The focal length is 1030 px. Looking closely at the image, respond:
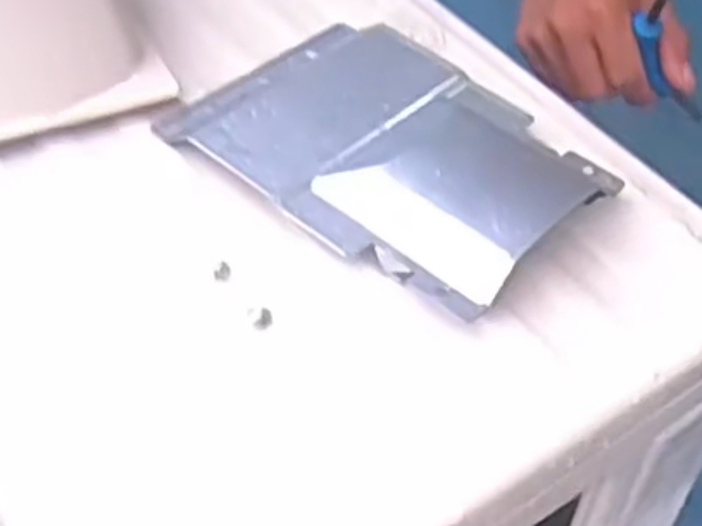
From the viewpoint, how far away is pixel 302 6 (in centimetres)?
51.4

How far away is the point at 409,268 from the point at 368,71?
0.116 m

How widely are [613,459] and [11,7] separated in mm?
296

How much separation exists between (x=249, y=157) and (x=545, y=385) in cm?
15.0

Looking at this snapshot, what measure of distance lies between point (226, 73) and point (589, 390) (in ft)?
0.732

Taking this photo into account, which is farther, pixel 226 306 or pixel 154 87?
pixel 154 87

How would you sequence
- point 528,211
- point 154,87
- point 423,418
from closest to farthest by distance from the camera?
1. point 423,418
2. point 528,211
3. point 154,87

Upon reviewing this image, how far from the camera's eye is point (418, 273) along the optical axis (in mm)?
382

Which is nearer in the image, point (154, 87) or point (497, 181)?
point (497, 181)

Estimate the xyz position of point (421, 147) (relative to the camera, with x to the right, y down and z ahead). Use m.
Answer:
(0.029, -0.047, 0.415)

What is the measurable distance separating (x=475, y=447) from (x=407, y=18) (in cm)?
24.7

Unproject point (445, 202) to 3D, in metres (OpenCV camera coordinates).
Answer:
(0.036, -0.023, 0.392)

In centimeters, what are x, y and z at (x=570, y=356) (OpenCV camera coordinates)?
(8.0, 3.4, 37.2)

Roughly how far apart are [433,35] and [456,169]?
0.118 meters

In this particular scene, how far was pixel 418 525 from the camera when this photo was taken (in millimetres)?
326

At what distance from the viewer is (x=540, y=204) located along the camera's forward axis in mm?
390

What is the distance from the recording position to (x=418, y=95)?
0.448 meters

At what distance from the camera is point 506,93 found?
1.505 feet

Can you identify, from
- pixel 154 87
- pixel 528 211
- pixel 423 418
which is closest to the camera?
pixel 423 418

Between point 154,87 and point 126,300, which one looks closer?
point 126,300

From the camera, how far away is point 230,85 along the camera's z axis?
467 millimetres

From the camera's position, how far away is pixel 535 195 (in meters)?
0.393

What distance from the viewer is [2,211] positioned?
407 millimetres
